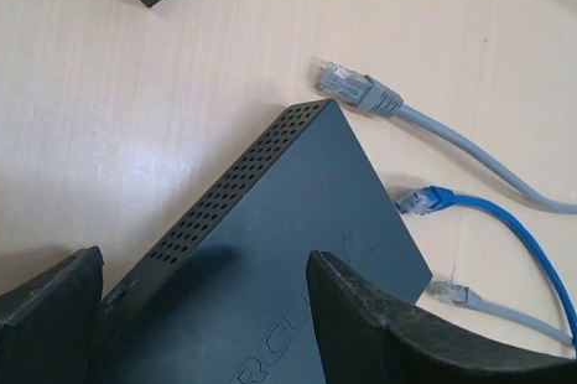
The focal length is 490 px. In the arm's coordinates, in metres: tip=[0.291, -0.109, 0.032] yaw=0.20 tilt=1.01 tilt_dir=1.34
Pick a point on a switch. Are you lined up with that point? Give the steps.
Switch: pixel (259, 275)
Going straight down, the gripper lands at: (202, 259)
Error right in the picture ~ 0.022 m
Error up in the picture ~ -0.007 m
Picture right, in the arm's axes = (cos(yaw), sin(yaw)) = (cos(0.20), sin(0.20)) = (0.980, 0.199)
Picture up, in the arm's axes = (-sin(yaw), cos(yaw)) = (-0.199, 0.980)
Move = error right * picture right + error up * picture up = 0.022 * (0.980, 0.199) + (-0.007) * (-0.199, 0.980) = (0.023, -0.002) m
Target = tip + move = (0.291, -0.109) + (0.023, -0.002) = (0.314, -0.111) m
Length of the move = sqrt(0.023**2 + (-0.002)**2) = 0.023 m
Lined up (within 0.02 m)? 0.023 >= 0.02, so no
